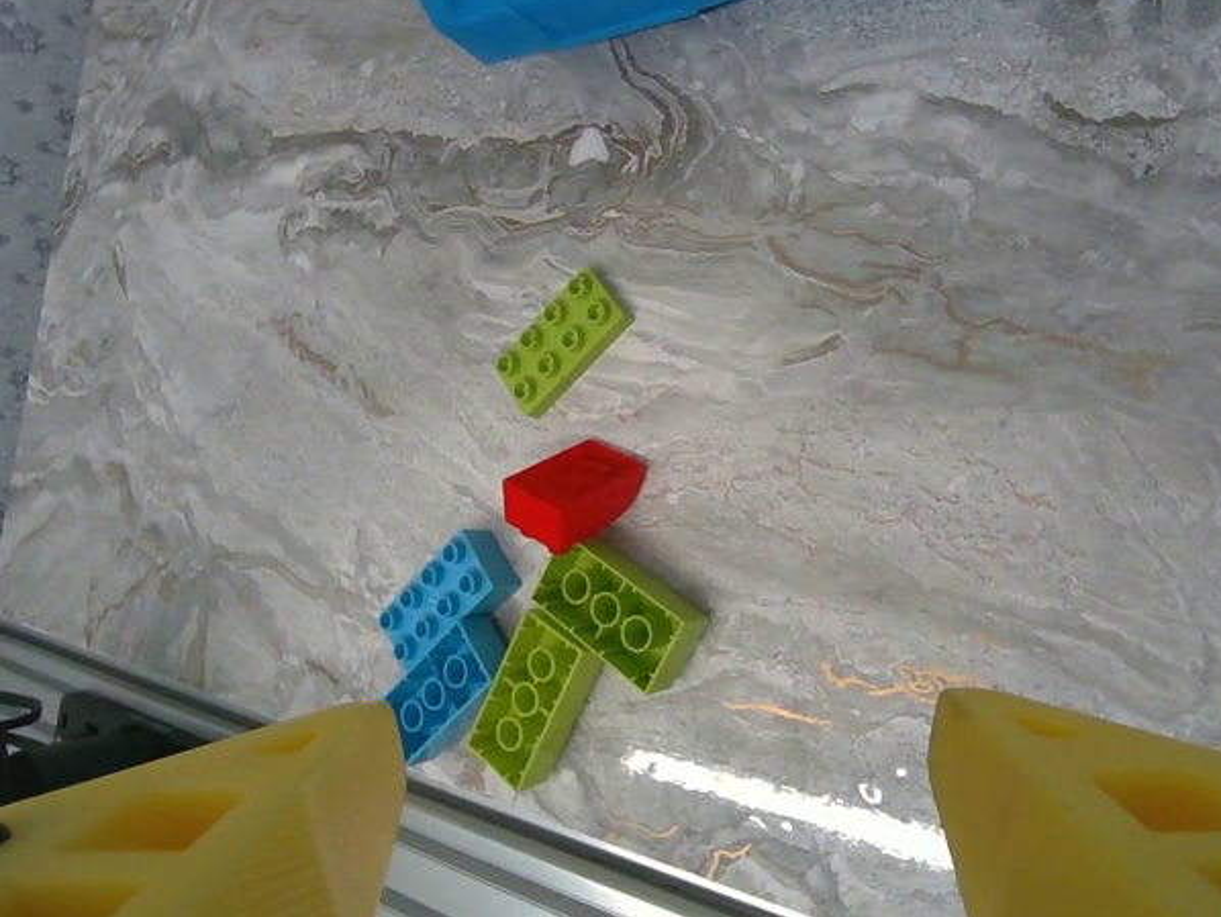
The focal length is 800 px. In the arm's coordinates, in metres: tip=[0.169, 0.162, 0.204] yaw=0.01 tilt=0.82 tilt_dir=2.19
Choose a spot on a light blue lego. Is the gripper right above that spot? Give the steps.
Light blue lego: at (470, 578)
Going straight down, the gripper lands at: (976, 638)
Gap right in the picture ≈ -0.193 m
Gap up in the picture ≈ 0.023 m
Picture right, in the arm's axes = (cos(yaw), sin(yaw)) = (cos(0.01), sin(0.01)) = (1.000, 0.010)
Picture up, in the arm's axes = (-sin(yaw), cos(yaw)) = (-0.010, 1.000)
Move = gap right · picture right + gap up · picture up = -0.193 · (1.000, 0.010) + 0.023 · (-0.010, 1.000) = (-0.193, 0.021) m
Goal = tip + move = (0.169, 0.162) + (-0.193, 0.021) = (-0.024, 0.183) m
Length of the move = √((-0.193)² + 0.021²) = 0.194 m
Lined up (within 0.02 m)? 0.194 ≥ 0.02, so no
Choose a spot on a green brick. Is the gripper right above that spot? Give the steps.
Green brick: at (582, 319)
Going straight down, the gripper lands at: (976, 638)
Gap right in the picture ≈ -0.143 m
Gap up in the picture ≈ 0.129 m
Picture right, in the arm's axes = (cos(yaw), sin(yaw)) = (cos(0.01), sin(0.01)) = (1.000, 0.010)
Picture up, in the arm's axes = (-sin(yaw), cos(yaw)) = (-0.010, 1.000)
Move = gap right · picture right + gap up · picture up = -0.143 · (1.000, 0.010) + 0.129 · (-0.010, 1.000) = (-0.144, 0.128) m
Goal = tip + move = (0.169, 0.162) + (-0.144, 0.128) = (0.025, 0.290) m
Length of the move = √((-0.144)² + 0.128²) = 0.193 m
Lined up (within 0.02 m)? 0.193 ≥ 0.02, so no
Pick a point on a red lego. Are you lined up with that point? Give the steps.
Red lego: at (568, 497)
Going straight down, the gripper lands at: (976, 638)
Gap right in the picture ≈ -0.134 m
Gap up in the picture ≈ 0.052 m
Picture right, in the arm's axes = (cos(yaw), sin(yaw)) = (cos(0.01), sin(0.01)) = (1.000, 0.010)
Picture up, in the arm's axes = (-sin(yaw), cos(yaw)) = (-0.010, 1.000)
Move = gap right · picture right + gap up · picture up = -0.134 · (1.000, 0.010) + 0.052 · (-0.010, 1.000) = (-0.135, 0.051) m
Goal = tip + move = (0.169, 0.162) + (-0.135, 0.051) = (0.034, 0.213) m
Length of the move = √((-0.135)² + 0.051²) = 0.144 m
Lined up (within 0.02 m)? 0.144 ≥ 0.02, so no
